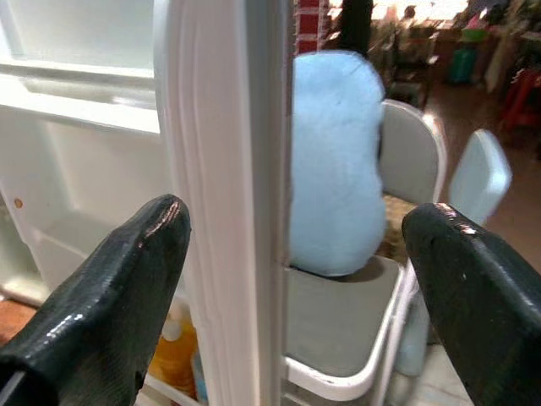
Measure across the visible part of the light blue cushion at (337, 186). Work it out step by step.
Physical size ≈ 43.3 cm
Edges: (337, 52), (337, 275)
Apparent size = 275 - 52 = 223 px
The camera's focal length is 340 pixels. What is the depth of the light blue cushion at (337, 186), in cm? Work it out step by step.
Depth = focal length · physical size / apparent size = 340 · 43.3 / 223 = 66.0 cm
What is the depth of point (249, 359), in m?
0.388
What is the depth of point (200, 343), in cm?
39.1
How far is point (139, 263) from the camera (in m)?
0.069
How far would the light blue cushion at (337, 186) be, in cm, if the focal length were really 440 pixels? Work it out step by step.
Depth = focal length · physical size / apparent size = 440 · 43.3 / 223 = 85.4 cm
